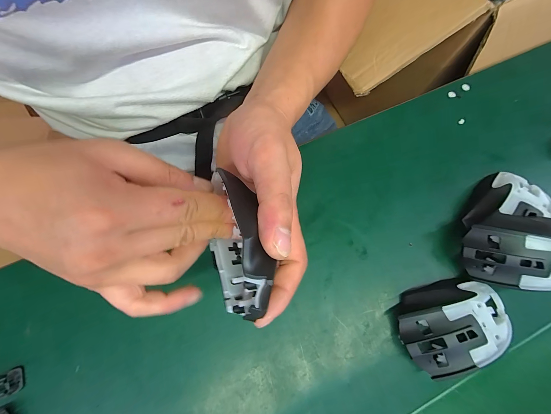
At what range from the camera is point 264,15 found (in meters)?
0.254

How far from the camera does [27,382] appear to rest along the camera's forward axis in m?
0.223

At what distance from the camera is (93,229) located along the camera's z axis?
0.126 metres

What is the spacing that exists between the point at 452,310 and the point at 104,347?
33.6 centimetres

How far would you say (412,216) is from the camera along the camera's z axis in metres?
0.289

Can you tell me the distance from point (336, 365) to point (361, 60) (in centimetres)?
39.1

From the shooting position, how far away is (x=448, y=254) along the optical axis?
27.0 cm

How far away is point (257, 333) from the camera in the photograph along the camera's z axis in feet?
0.793

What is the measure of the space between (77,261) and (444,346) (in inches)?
11.47

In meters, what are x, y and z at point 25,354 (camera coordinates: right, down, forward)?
(-0.240, 0.142, 0.230)

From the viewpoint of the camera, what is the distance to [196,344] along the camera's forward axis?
0.774 feet

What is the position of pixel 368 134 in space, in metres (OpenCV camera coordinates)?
(0.125, -0.097, 0.320)

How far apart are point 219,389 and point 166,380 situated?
0.170 feet

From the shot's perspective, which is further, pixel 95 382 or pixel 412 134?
pixel 412 134

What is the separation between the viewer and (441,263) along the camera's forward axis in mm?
268

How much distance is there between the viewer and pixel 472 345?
20.9 centimetres

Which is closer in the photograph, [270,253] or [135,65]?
[270,253]

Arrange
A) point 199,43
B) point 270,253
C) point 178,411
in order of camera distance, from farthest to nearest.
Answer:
point 199,43
point 178,411
point 270,253

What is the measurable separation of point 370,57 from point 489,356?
0.373 m

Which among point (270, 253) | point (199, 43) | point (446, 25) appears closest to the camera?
point (270, 253)

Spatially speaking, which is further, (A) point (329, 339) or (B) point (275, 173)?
(A) point (329, 339)

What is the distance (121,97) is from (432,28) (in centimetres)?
38.4

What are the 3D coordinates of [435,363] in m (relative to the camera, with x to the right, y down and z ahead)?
(0.146, 0.142, 0.218)
